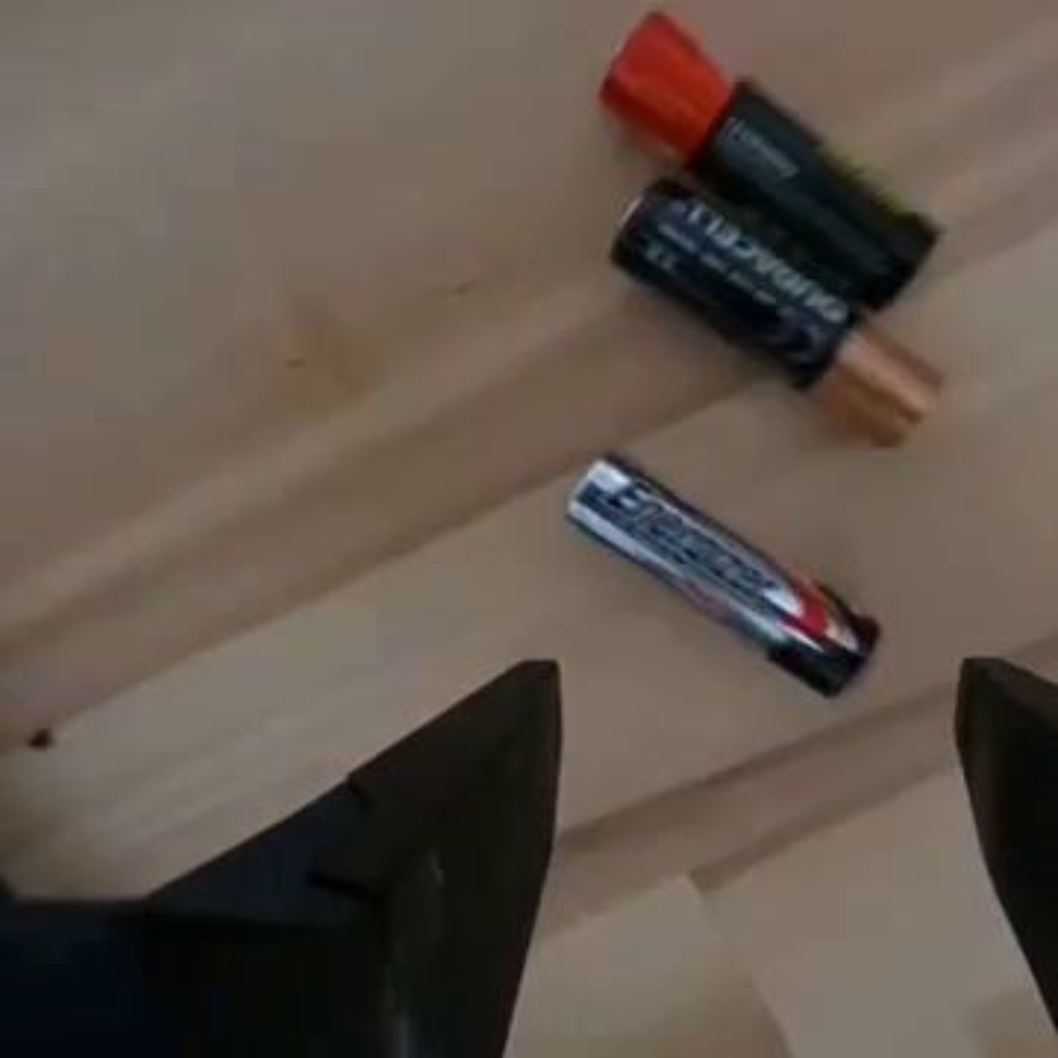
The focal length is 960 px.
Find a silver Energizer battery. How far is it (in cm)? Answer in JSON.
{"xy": [759, 598], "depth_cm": 13.7}
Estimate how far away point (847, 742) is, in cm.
15.2
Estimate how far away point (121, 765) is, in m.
0.151
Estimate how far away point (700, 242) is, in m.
0.125
